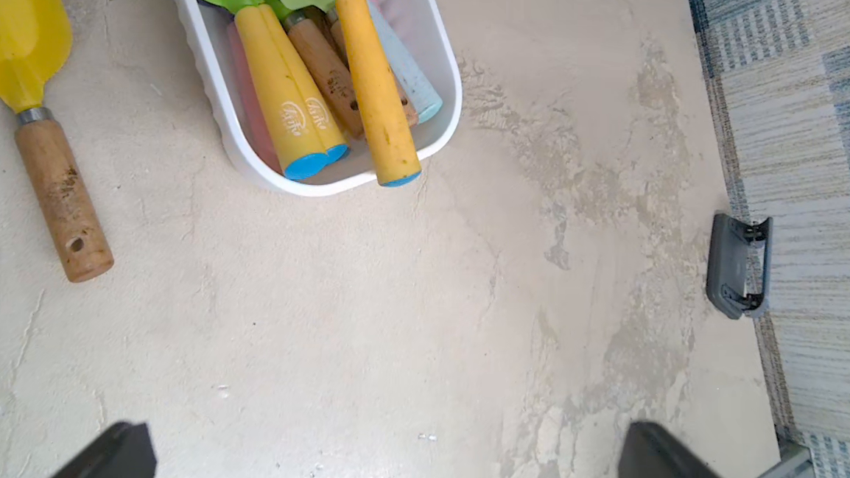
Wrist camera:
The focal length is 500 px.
<question>What's the lateral misalignment of the yellow shovel handle located at (375, 85) relative to the jaws? Answer in metres. Positive means right.</question>
<answer>-0.007</answer>
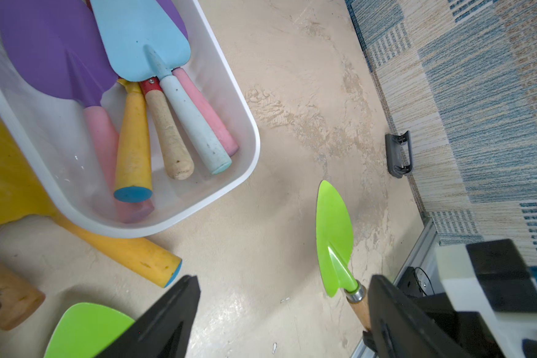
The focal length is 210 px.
<question>What's the lateral misalignment of the yellow handle located at (133, 188) relative to the jaws? Answer in metres. Count right as positive.</question>
<answer>-0.116</answer>
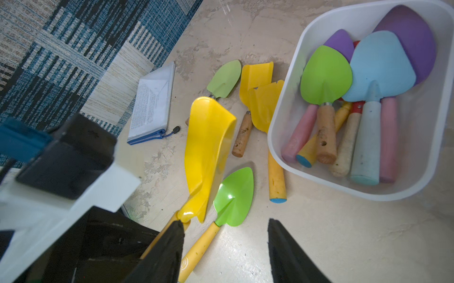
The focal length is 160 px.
<question>What's the lateral misalignment of the yellow shovel located at (211, 121) relative to the jaws? Answer in metres. Use signs: + is right.</question>
<answer>-0.011</answer>
